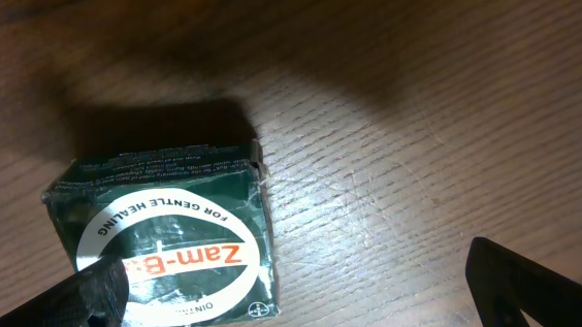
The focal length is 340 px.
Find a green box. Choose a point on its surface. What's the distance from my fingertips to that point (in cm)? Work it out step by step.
Where the fingertips would meet: pixel (286, 277), depth ≈ 9.5 cm
Green box: pixel (166, 239), depth ≈ 10.3 cm
Ahead = object depth - fingertip depth = 10.3 - 9.5 = 0.8 cm
Right of the fingertips ≈ -3.7 cm
Down from the fingertips ≈ -0.8 cm
Total distance = √(ahead² + right² + down²) = √(0.8² + (-3.7)² + (-0.8)²) = 3.9 cm
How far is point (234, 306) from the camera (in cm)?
11.6
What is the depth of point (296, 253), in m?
0.14
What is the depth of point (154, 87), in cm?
10.8
